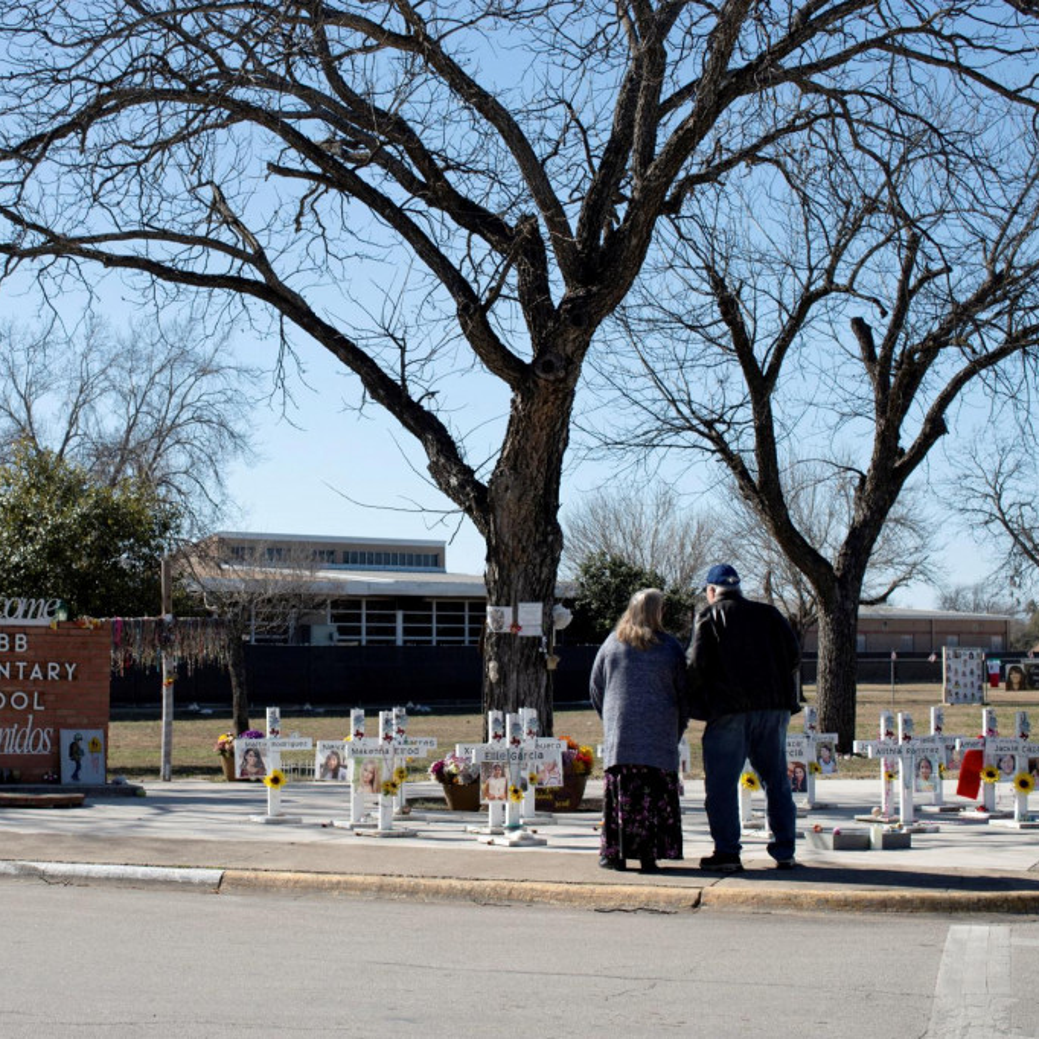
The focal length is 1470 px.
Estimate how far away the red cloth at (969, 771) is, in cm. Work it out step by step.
Edges: (974, 748), (966, 799)
Real size ≈ 42.8 cm
Apparent size = √((974 - 966)² + (799 - 748)²) = 52 px
Distance = focal length × real size / apparent size = 1470 × 42.8 / 52 = 1209.9 cm
